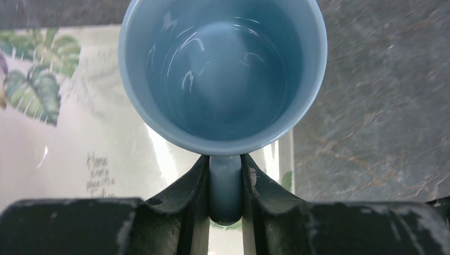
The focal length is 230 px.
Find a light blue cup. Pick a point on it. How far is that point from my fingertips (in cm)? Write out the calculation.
Where the fingertips would meet: pixel (225, 157), depth ≈ 14.9 cm
Light blue cup: pixel (222, 58), depth ≈ 14.5 cm
Ahead = object depth − fingertip depth = 14.5 − 14.9 = -0.4 cm
Right of the fingertips ≈ -0.2 cm
Down from the fingertips ≈ -6.3 cm
Total distance = √(ahead² + right² + down²) = √((-0.4)² + (-0.2)² + (-6.3)²) = 6.3 cm
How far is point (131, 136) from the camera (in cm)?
24.9
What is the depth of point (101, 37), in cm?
23.5
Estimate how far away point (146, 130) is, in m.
0.250
